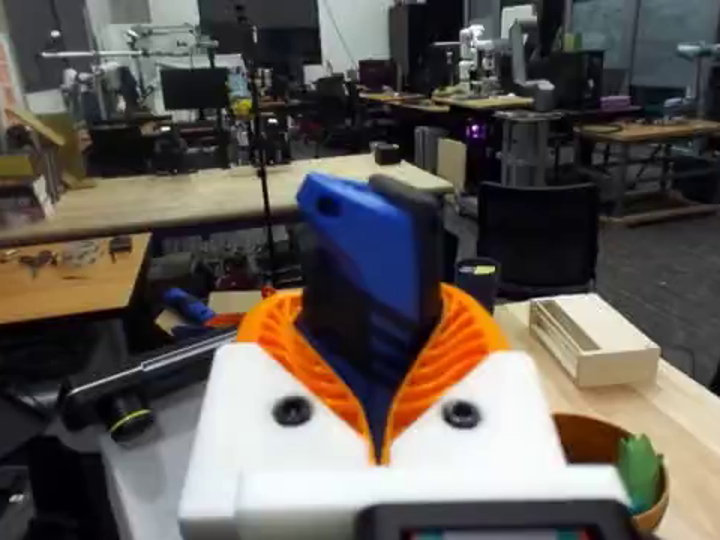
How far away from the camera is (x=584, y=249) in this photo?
177.1 cm

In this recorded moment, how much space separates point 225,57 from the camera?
5.41 m

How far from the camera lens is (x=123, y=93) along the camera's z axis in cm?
484.1

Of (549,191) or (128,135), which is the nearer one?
(549,191)

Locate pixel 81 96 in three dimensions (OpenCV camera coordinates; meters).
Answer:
(-2.367, -1.478, 4.659)

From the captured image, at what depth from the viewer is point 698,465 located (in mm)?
626

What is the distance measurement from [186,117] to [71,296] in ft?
11.59

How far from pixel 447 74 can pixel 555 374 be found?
4.15m

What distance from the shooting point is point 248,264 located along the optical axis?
8.477 feet

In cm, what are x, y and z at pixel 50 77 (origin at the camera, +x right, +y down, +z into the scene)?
(-265.4, -165.5, 468.9)

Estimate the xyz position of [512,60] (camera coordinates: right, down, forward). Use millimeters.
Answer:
(1057, -1456, 3782)

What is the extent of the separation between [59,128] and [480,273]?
3.06 meters

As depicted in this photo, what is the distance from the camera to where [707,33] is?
4.01 meters

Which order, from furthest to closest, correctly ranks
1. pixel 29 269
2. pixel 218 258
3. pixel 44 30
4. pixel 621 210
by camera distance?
pixel 44 30
pixel 621 210
pixel 218 258
pixel 29 269

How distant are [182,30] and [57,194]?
322.8cm

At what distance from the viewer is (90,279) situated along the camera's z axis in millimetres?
1584

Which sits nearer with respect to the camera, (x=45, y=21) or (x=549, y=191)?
(x=549, y=191)

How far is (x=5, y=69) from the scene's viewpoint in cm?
341.2

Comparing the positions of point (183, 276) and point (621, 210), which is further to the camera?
point (621, 210)

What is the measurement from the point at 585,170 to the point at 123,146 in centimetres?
292.8

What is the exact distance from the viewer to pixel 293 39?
553.9 cm

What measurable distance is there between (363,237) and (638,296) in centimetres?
286.4

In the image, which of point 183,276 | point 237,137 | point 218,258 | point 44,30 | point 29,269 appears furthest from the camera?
point 44,30
